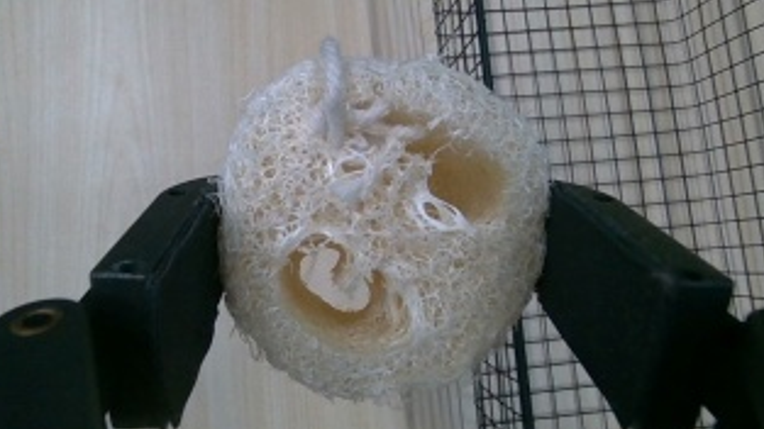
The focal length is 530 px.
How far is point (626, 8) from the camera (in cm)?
30.6
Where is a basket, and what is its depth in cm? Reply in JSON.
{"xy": [621, 13], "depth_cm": 30.6}
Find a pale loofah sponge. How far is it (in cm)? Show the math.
Position in the image: (384, 176)
Endpoints: (346, 397), (413, 62)
Size in the image = sqrt((413 - 346)**2 + (397 - 62)**2) = 342 px
True size ~ 5.7 cm
Distance from the camera = focal length * true size / size in the image = 530 * 5.7 / 342 = 8.8 cm
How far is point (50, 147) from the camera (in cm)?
28.1
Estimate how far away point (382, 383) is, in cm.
8.7
